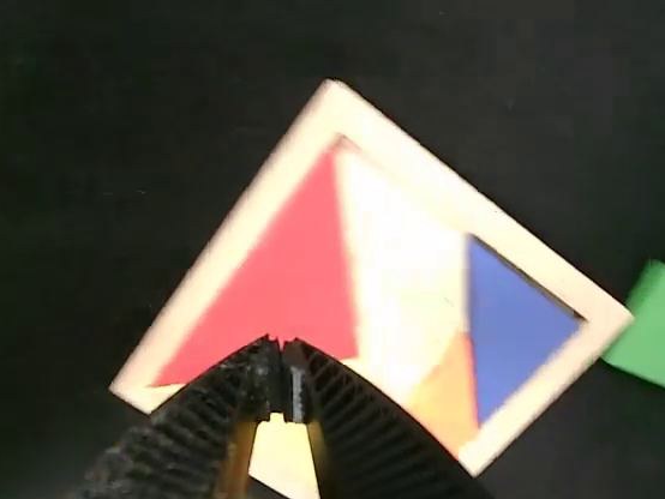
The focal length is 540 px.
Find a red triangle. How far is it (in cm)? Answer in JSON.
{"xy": [282, 289], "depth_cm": 17.5}
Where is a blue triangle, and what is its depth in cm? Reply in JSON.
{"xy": [510, 325], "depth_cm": 18.1}
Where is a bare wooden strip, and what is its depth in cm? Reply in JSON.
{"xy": [516, 239], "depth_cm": 16.9}
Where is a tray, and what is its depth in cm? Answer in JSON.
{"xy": [237, 257], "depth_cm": 17.3}
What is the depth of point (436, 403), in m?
0.191
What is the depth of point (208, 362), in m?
0.183
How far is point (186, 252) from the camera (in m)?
0.177
